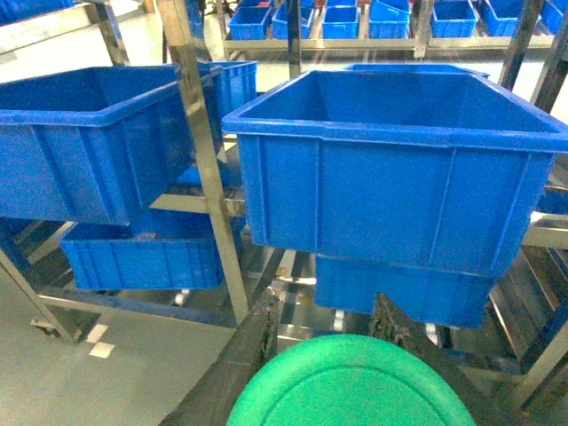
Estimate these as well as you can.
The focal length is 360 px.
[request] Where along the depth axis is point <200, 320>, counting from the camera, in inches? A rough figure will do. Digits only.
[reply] 37
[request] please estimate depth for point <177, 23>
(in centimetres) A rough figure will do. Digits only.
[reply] 46
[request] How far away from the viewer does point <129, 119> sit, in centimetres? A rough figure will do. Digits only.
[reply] 50
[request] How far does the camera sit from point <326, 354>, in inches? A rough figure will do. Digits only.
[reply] 3
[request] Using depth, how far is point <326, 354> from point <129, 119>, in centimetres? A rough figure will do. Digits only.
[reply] 53
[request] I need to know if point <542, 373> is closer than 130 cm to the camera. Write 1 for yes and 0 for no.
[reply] 1
